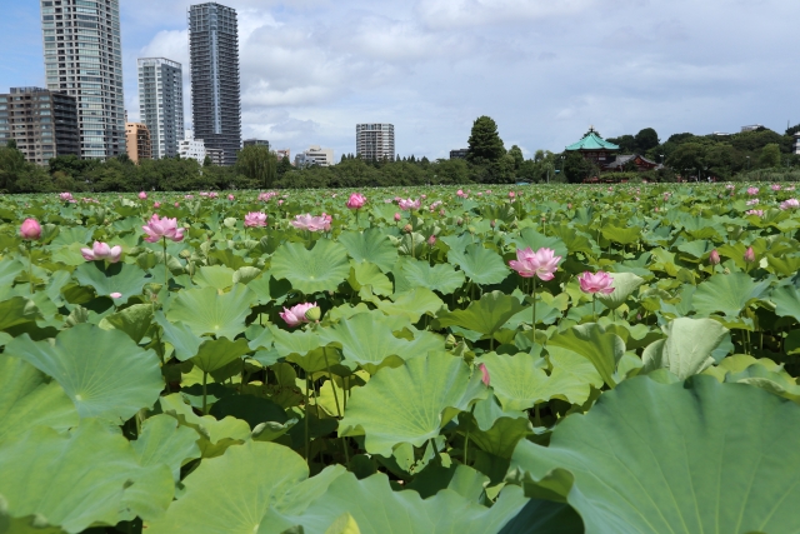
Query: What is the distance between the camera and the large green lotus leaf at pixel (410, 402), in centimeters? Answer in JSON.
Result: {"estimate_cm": 246.8}
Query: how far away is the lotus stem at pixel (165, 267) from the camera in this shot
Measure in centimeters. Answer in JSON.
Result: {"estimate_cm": 417.0}
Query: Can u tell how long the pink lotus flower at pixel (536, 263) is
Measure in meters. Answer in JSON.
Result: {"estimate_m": 0.214}
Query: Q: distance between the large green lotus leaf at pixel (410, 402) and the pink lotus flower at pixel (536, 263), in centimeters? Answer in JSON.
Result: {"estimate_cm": 121.8}
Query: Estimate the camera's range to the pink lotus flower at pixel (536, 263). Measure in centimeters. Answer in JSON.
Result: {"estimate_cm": 345.7}
